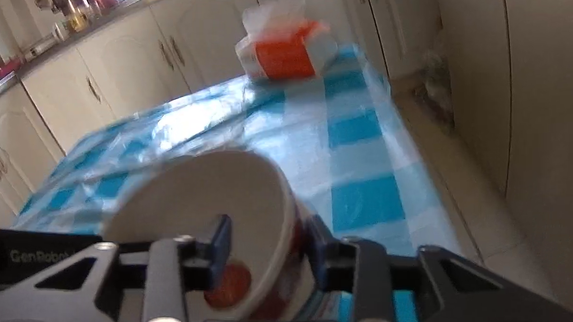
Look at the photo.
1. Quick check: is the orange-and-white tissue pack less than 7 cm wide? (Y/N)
N
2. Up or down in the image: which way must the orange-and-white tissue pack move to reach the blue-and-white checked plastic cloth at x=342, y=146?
down
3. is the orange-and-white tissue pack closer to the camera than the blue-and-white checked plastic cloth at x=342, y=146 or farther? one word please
farther
